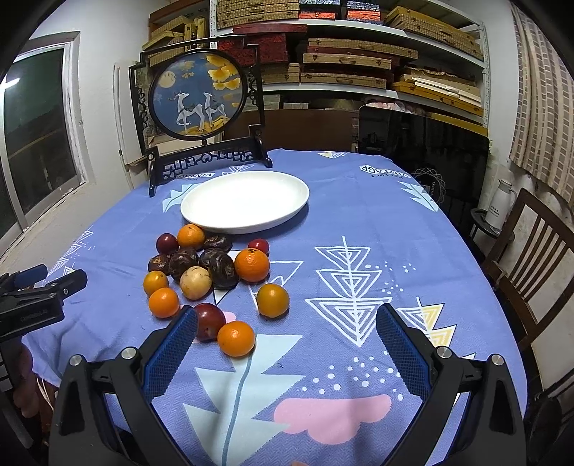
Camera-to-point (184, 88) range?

47.4 cm

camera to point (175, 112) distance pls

50.6 cm

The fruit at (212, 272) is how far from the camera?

25.5 cm

